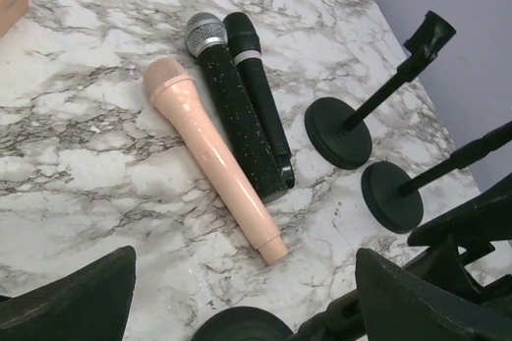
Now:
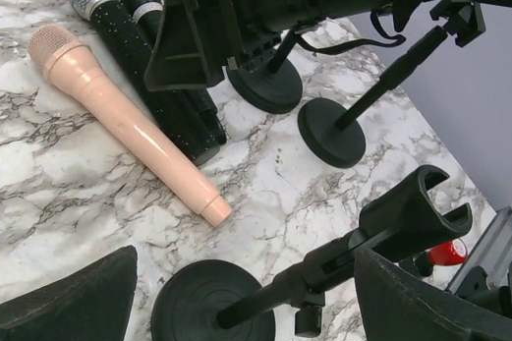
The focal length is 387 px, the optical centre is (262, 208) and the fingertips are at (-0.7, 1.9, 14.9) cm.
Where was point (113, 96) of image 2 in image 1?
[205, 127]
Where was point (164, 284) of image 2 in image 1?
[213, 309]
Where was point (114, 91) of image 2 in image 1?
[206, 123]
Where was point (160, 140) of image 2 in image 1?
[236, 173]
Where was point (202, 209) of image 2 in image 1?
[261, 245]
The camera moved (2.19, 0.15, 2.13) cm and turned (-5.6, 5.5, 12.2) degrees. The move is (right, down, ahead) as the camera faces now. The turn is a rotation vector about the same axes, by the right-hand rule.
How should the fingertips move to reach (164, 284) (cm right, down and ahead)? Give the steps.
Match in image 1: (213, 309)
Lens distortion: small
With the camera's turn undone = (213, 309) rotated by (5.6, -5.5, -12.2) degrees = (195, 283)
Shift in x = 195 - 164 = 31 px
Pixels from centre = 195 - 262 = -67 px
Depth = (focal length * move right - pixels from centre * move ahead) / shift = (387 * 2.19 - (-67) * 2.13) / 31 = (847.53 - (-142.71)) / 31 = 990.24 / 31 = 31.9 cm
Right of the camera = (x - centre x) * depth / focal length = (164 - 262) * 31.9 / 387 = -8.1 cm
Down from the camera = (y - centre y) * depth / focal length = (284 - 208) * 31.9 / 387 = 6.3 cm
Offset = (right, down, depth) - fingertips = (-8.1, 6.3, 31.9) - (-0.7, 1.9, 14.9) = (-7.4, 4.4, 17.0) cm
Between the fingers? no
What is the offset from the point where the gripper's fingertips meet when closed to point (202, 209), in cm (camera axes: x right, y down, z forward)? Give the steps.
Match in image 1: (261, 245)
Lens distortion: small
With the camera's turn undone = (261, 245) rotated by (5.6, -5.5, -12.2) degrees = (228, 211)
Shift in x = 228 - 202 = 26 px
Pixels from centre = 228 - 262 = -34 px
Depth = (focal length * move right - pixels from centre * move ahead) / shift = (387 * 2.19 - (-34) * 2.13) / 26 = (847.53 - (-72.42)) / 26 = 919.95 / 26 = 35.4 cm
Right of the camera = (x - centre x) * depth / focal length = (202 - 262) * 35.4 / 387 = -5.5 cm
Down from the camera = (y - centre y) * depth / focal length = (209 - 208) * 35.4 / 387 = 0.1 cm
Offset = (right, down, depth) - fingertips = (-5.5, 0.1, 35.4) - (-0.7, 1.9, 14.9) = (-4.8, -1.8, 20.5) cm
Between the fingers? no
